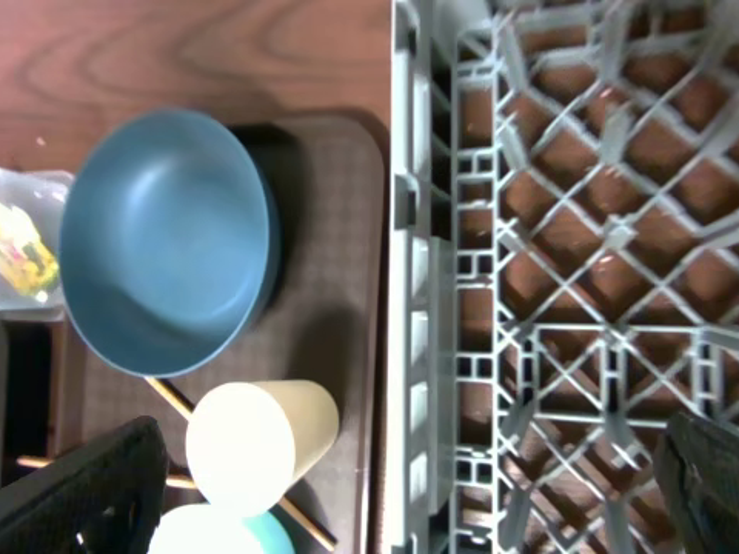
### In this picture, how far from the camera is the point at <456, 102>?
About 333 millimetres.

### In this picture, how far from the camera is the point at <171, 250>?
About 436 millimetres.

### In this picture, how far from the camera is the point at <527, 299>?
About 319 millimetres.

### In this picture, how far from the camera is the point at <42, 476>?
About 72 millimetres.

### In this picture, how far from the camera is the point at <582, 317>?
About 301 millimetres.

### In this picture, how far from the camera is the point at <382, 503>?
About 357 millimetres.

